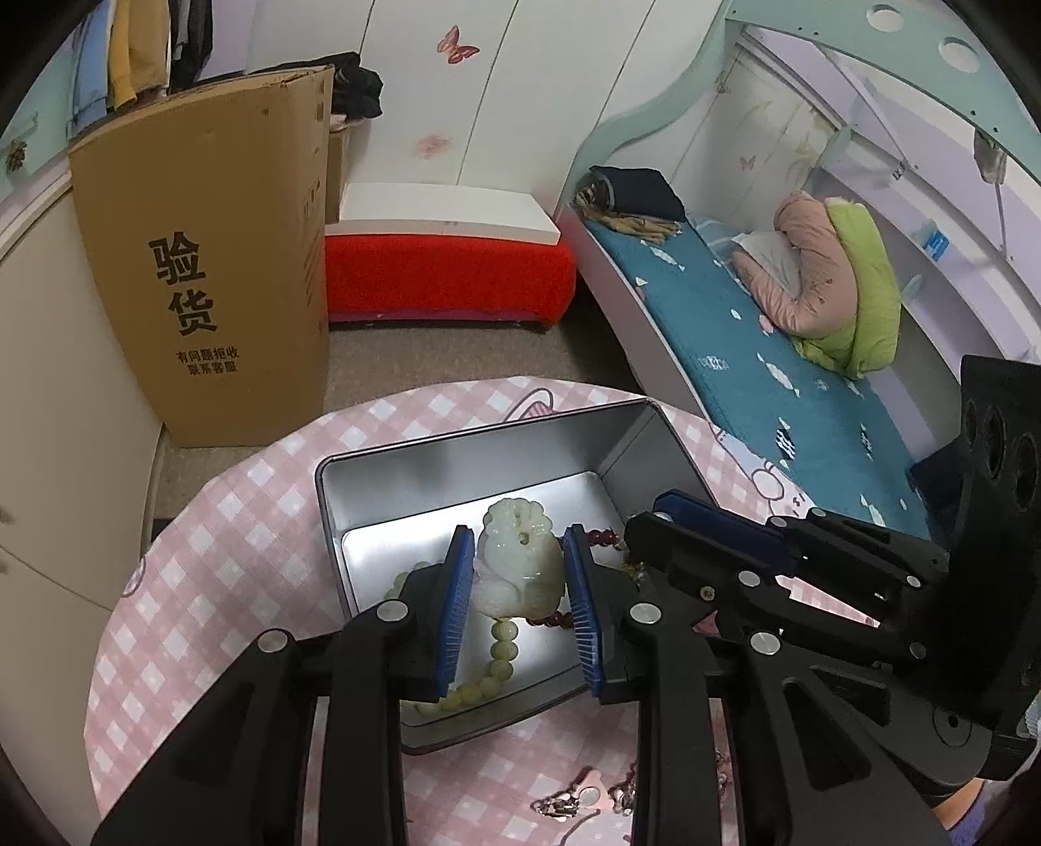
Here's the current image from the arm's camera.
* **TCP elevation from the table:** 61 millimetres.
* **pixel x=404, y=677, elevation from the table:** 101 millimetres.
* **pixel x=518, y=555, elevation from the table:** 62 millimetres.
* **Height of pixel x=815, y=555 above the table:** 98 millimetres.
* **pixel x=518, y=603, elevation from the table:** 60 millimetres.
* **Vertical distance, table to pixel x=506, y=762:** 0 millimetres.
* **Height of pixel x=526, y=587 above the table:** 62 millimetres.
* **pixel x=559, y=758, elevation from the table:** 0 millimetres.
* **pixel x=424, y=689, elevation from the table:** 100 millimetres.
